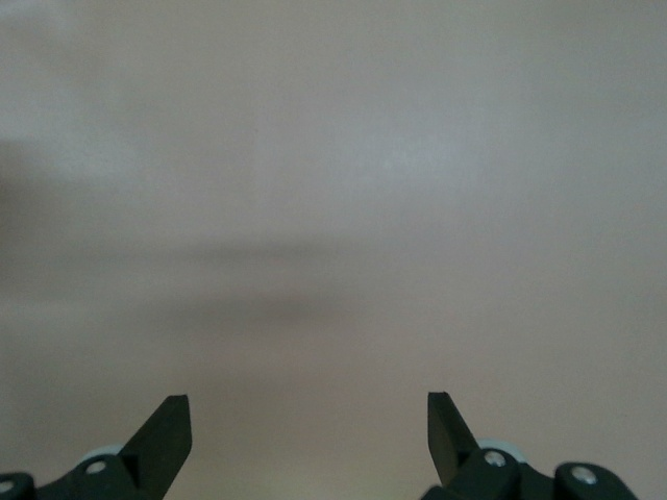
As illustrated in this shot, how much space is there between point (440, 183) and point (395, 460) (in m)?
0.464

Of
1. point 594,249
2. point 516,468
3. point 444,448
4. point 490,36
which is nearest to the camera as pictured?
point 516,468

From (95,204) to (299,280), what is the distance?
34.3 cm

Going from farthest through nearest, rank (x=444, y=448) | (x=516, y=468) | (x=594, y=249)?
(x=594, y=249)
(x=444, y=448)
(x=516, y=468)

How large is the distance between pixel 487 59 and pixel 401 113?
0.144 m

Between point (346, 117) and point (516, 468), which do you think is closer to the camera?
point (516, 468)

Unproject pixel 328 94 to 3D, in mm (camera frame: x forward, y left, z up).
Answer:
(595, 11, 233)

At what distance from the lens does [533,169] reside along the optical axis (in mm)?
601

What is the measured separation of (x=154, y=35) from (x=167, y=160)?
18.2 cm

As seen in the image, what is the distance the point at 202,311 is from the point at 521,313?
508 mm

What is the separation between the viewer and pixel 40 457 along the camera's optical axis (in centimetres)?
68.9

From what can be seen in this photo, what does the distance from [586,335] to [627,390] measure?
0.383 ft

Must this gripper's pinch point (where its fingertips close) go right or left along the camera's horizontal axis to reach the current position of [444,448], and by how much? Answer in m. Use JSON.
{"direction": "right", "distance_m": 0.045}

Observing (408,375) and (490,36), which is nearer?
(490,36)

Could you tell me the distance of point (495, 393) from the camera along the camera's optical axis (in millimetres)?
652

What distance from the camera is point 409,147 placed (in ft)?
1.977

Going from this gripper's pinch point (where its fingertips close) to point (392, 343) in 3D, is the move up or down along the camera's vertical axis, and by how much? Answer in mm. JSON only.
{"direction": "down", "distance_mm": 87}

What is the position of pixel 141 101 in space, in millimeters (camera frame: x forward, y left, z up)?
(604, 294, 227)

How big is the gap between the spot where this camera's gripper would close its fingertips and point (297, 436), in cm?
57.2

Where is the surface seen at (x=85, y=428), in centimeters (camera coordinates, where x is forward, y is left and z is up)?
(67.9, 42.5, -30.1)

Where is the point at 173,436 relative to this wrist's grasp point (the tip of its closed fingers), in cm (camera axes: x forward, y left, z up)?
(-3.0, 4.4, -0.2)

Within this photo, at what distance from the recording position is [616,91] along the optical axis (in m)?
0.581

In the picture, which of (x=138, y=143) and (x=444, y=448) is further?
(x=138, y=143)

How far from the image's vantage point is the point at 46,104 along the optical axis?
610mm

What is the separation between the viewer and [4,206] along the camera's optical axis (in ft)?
2.085

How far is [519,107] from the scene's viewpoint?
0.590 metres

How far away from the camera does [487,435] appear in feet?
2.178
